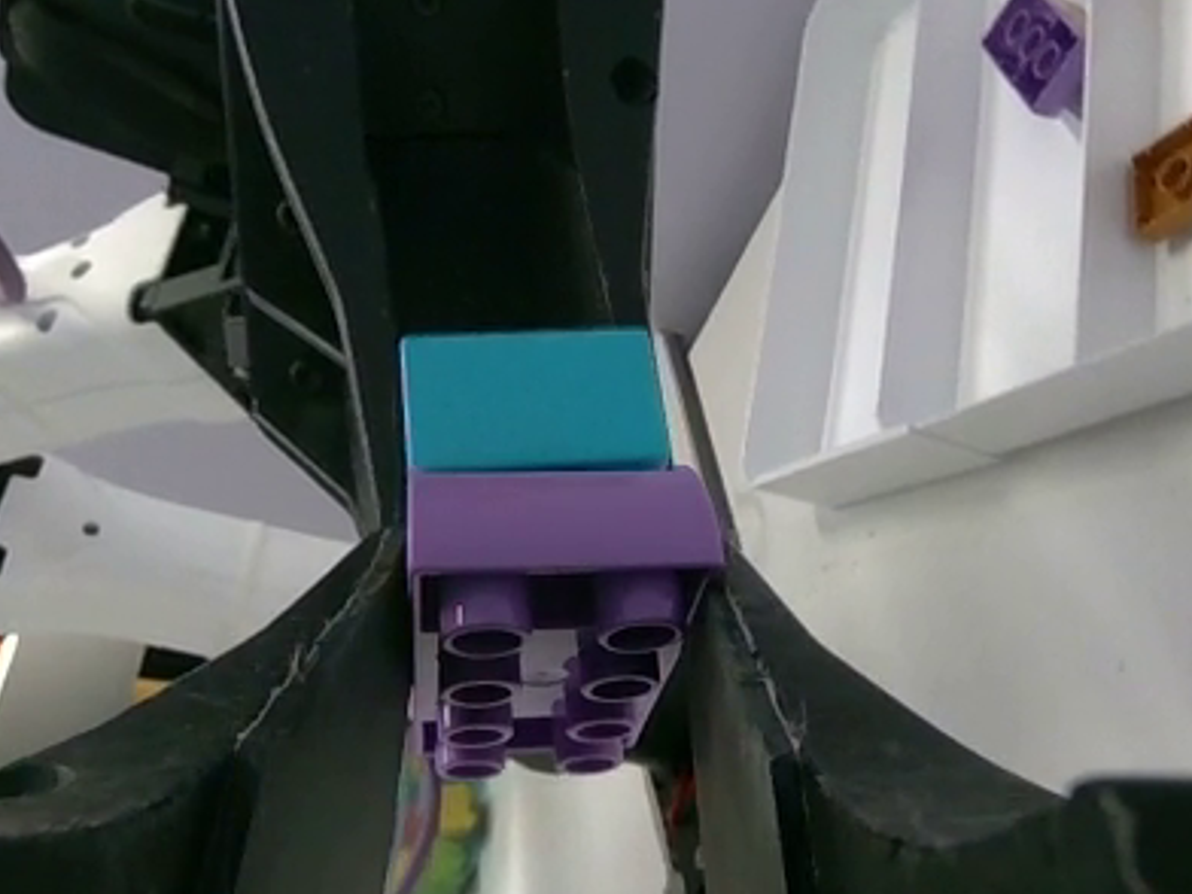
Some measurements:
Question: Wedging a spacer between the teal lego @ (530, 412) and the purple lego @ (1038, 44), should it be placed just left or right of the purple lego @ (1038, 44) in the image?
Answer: left

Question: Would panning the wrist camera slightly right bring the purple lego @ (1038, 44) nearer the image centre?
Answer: yes

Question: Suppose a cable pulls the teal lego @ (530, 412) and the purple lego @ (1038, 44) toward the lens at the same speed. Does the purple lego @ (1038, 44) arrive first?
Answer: no

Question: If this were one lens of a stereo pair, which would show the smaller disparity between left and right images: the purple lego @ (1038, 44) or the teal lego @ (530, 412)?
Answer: the purple lego

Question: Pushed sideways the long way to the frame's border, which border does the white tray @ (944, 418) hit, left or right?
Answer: left

